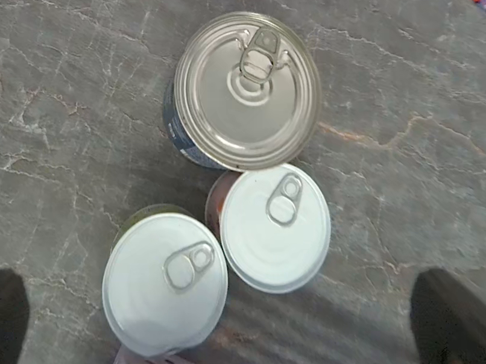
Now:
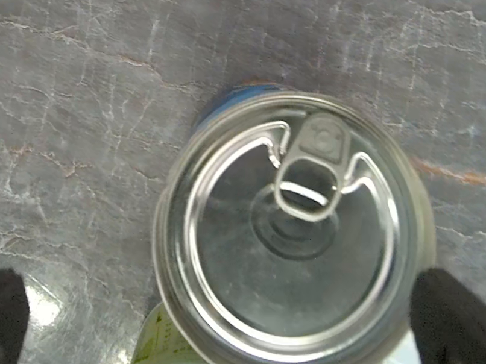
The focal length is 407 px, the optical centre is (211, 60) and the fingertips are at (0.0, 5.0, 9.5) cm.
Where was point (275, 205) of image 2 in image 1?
[240, 70]
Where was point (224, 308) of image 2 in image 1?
[209, 125]
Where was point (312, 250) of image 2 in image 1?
[258, 98]
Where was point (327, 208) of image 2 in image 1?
[269, 75]
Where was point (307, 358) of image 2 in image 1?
[254, 159]
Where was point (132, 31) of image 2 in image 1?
[130, 16]
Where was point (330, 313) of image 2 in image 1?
[267, 133]
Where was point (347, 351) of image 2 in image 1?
[276, 157]
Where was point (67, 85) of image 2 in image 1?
[78, 48]
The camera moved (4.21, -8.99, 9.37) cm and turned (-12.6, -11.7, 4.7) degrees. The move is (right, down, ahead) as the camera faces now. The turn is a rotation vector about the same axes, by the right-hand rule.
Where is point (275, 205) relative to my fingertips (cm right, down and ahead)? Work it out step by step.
Same point in image 1: (240, 70)
Lens distortion: small
Without the rotation = (240, 70) rotated by (12.6, 11.7, -4.7) degrees = (325, -28)
Shift in y = -28 - 205 = -233 px
Pixels from centre = -28 - 60 = -88 px
Depth = (focal length * move down - pixels from centre * move ahead) / shift = (407 * (-8.99) - (-88) * 9.37) / (-233) = (-3658.93 - (-824.56)) / (-233) = -2834.37 / (-233) = 12.2 cm
Right of the camera ~ 1.9 cm
Down from the camera ~ 4.1 cm
Offset = (right, down, depth) - fingertips = (1.9, 4.1, 12.2) - (0.0, 5.0, 9.5) = (1.9, -0.9, 2.7) cm
Between the fingers? no
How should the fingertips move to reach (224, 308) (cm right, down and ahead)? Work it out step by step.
Same point in image 1: (209, 125)
Lens distortion: small
Without the rotation = (209, 125) rotated by (12.6, 11.7, -4.7) degrees = (295, 32)
Shift in y = 32 - 308 = -276 px
Pixels from centre = 32 - 60 = -28 px
Depth = (focal length * move down - pixels from centre * move ahead) / shift = (407 * (-8.99) - (-28) * 9.37) / (-276) = (-3658.93 - (-262.36)) / (-276) = -3396.57 / (-276) = 12.3 cm
Right of the camera ~ 0.4 cm
Down from the camera ~ 7.0 cm
Offset = (right, down, depth) - fingertips = (0.4, 7.0, 12.3) - (0.0, 5.0, 9.5) = (0.4, 2.0, 2.8) cm
Between the fingers? no
